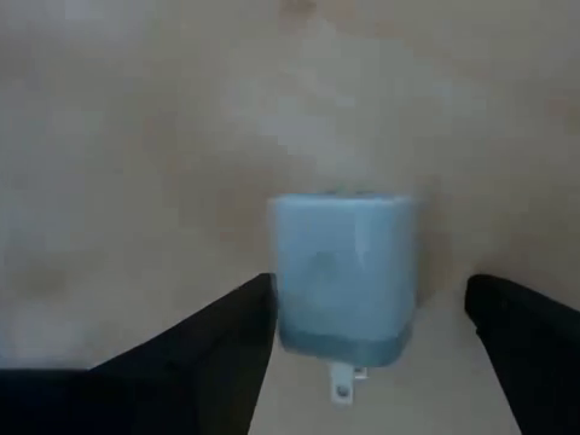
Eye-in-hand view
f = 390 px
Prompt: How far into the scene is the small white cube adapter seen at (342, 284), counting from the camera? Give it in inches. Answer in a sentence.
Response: As far as I can tell, the small white cube adapter seen at (342, 284) is 3.7 in from the camera.

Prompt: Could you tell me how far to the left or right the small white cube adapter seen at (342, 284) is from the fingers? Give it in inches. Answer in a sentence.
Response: To line the gripper up with the small white cube adapter seen at (342, 284), it needs to move 0.4 in left.

